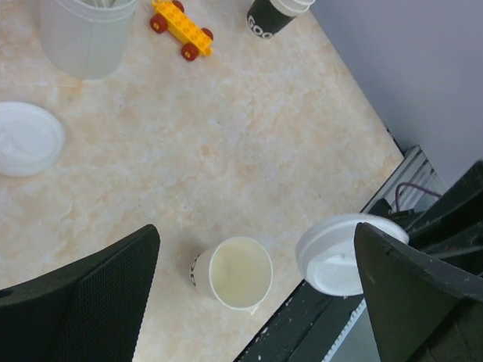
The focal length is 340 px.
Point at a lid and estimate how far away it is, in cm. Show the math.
Position in the image: (17, 132)
Endpoints: (16, 102), (16, 176)
Span in the image = 176 - 102 = 74 px
Actual span ≈ 9.0 cm
Distance = focal length * actual span / span in the image = 340 * 9.0 / 74 = 41.4 cm
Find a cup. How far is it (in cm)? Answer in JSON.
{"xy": [230, 269], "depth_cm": 49.1}
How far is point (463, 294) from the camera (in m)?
0.073
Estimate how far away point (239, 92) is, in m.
0.609
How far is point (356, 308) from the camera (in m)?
0.623
